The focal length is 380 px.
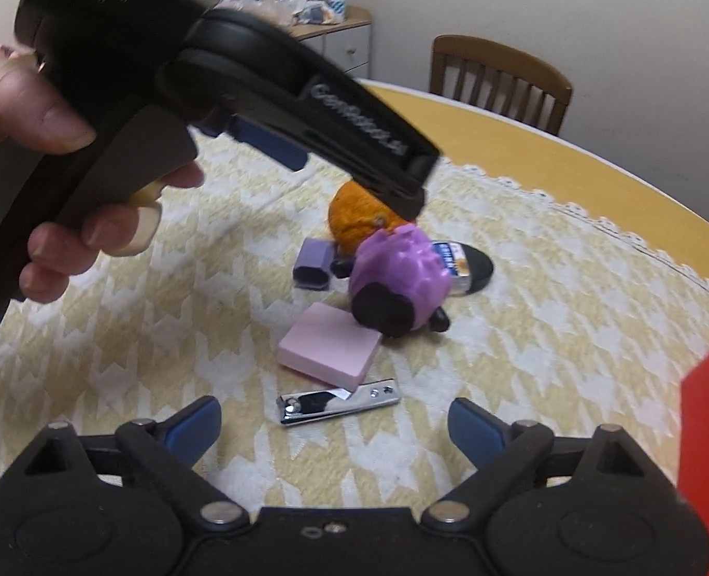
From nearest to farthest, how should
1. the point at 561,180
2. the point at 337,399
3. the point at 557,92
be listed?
the point at 337,399 < the point at 561,180 < the point at 557,92

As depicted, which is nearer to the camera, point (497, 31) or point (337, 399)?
point (337, 399)

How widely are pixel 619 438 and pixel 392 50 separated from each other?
1.25 m

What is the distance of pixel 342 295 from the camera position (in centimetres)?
22.6

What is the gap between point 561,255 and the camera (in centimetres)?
26.8

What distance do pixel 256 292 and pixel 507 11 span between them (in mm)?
1093

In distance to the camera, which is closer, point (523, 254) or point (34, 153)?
point (34, 153)

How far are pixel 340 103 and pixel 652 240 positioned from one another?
0.36 metres

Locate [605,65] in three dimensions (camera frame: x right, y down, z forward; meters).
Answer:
(0.704, -0.632, 0.775)

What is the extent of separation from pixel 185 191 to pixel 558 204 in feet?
1.09

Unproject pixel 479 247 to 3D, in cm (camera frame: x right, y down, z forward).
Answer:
(8.9, -2.9, 26.6)

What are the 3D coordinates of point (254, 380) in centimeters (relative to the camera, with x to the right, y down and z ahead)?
(-4.9, 4.6, 18.4)

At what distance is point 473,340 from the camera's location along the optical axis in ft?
0.69

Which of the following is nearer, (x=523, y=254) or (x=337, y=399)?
(x=337, y=399)

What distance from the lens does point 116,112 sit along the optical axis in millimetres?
90

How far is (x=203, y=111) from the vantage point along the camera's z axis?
109 millimetres

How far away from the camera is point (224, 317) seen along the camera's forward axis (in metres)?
0.21

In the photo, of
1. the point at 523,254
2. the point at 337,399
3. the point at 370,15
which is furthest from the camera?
the point at 370,15

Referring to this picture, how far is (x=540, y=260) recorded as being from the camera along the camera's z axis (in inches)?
10.28

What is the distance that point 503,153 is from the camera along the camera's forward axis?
1.235 ft

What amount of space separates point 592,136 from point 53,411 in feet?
4.21

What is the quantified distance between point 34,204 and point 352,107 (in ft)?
0.34

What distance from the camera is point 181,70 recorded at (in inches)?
3.35
